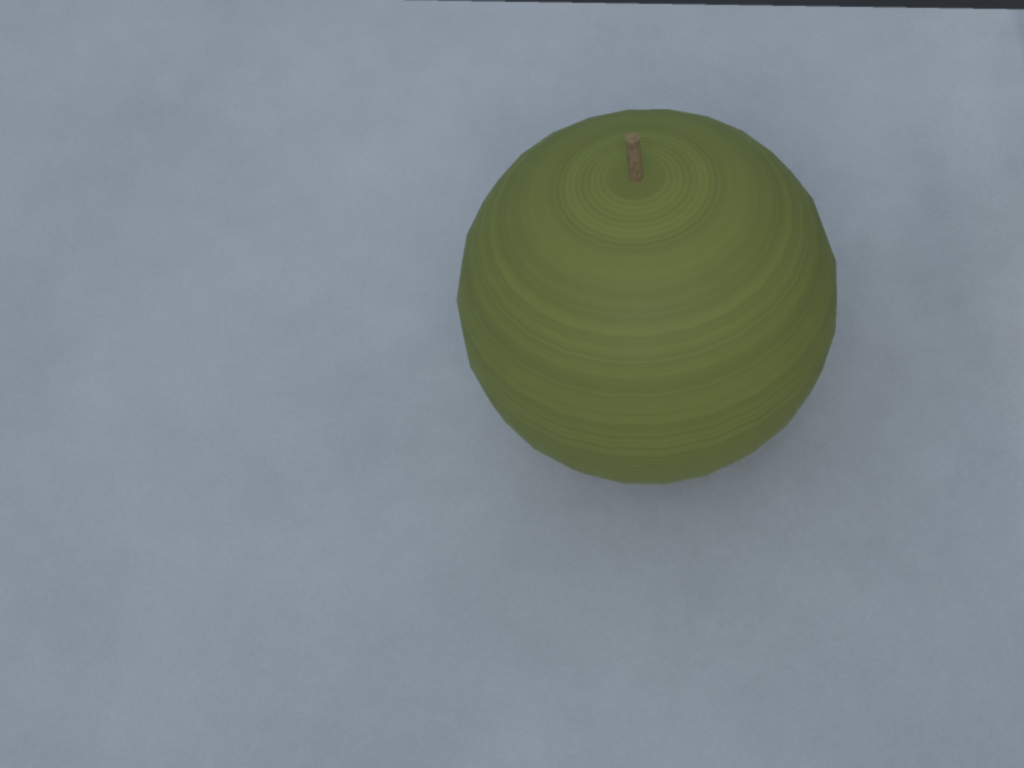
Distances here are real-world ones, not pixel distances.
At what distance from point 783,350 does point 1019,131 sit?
0.390 feet

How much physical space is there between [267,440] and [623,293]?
10.1 centimetres

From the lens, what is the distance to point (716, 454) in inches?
13.17

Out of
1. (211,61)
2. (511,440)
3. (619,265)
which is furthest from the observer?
(211,61)

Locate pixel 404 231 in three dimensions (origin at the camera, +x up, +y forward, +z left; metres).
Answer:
(0.035, 0.414, 0.024)

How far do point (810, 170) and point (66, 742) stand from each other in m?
0.201

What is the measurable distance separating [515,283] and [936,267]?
111 millimetres

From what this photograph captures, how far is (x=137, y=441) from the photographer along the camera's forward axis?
38.7 cm

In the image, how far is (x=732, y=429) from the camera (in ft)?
1.084

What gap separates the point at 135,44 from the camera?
1.517ft

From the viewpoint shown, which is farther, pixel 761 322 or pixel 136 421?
pixel 136 421

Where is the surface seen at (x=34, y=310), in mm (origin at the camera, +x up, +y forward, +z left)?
(17, 413, 108)

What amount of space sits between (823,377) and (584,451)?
0.221ft

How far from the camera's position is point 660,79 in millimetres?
434

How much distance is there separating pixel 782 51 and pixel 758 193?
11.8 cm

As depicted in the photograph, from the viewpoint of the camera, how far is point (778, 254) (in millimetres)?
324

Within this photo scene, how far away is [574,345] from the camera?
1.052 ft

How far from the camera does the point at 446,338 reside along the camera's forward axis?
0.394 m

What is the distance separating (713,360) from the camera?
1.049ft

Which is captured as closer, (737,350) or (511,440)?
(737,350)

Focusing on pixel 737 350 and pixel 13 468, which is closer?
pixel 737 350

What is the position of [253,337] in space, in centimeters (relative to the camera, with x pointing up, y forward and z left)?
(1.0, 40.1, 5.7)

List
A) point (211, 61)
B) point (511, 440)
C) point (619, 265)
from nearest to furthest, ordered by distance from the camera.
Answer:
point (619, 265) → point (511, 440) → point (211, 61)
